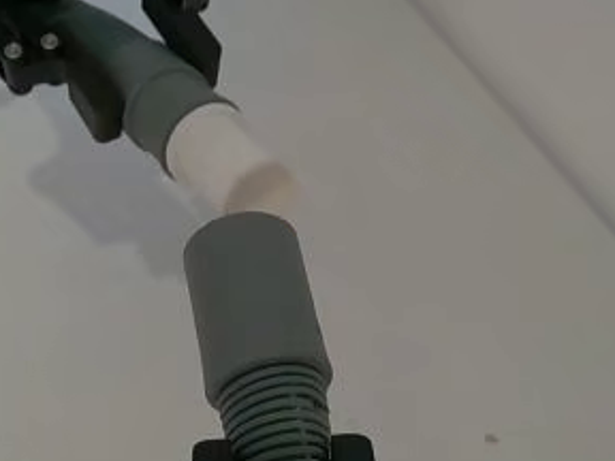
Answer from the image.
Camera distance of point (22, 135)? About 0.390 meters
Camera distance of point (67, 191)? About 0.375 meters
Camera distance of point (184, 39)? About 0.248 meters
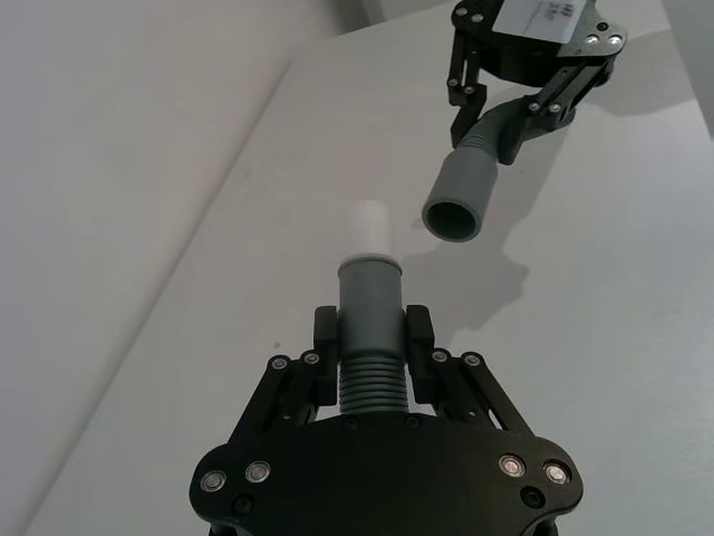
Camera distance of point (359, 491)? About 0.096 meters
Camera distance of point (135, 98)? About 0.493 meters
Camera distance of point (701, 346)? About 0.246 meters
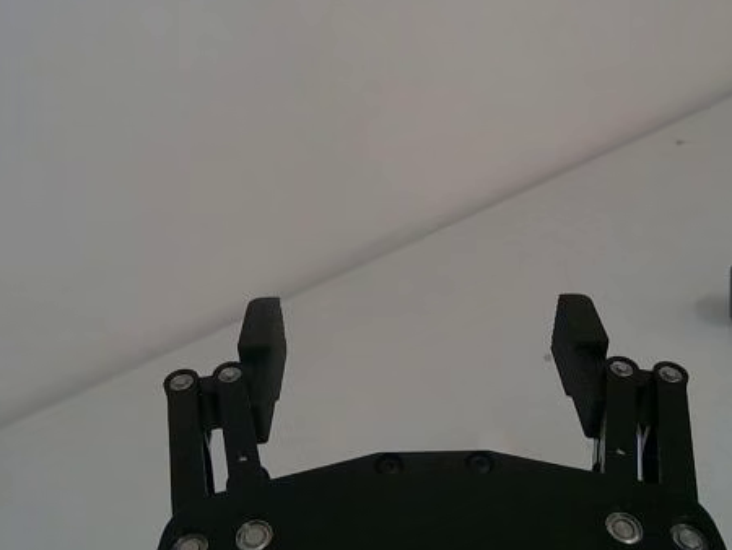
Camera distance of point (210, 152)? About 0.391 meters
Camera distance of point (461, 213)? About 0.510 meters
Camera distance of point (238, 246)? About 0.433 meters
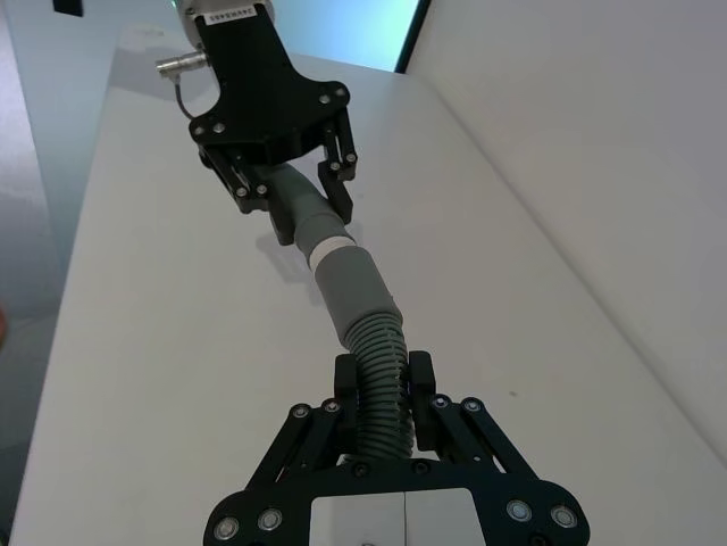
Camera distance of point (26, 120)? About 0.843 meters
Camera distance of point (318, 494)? About 0.104 meters
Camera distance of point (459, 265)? About 0.441 meters
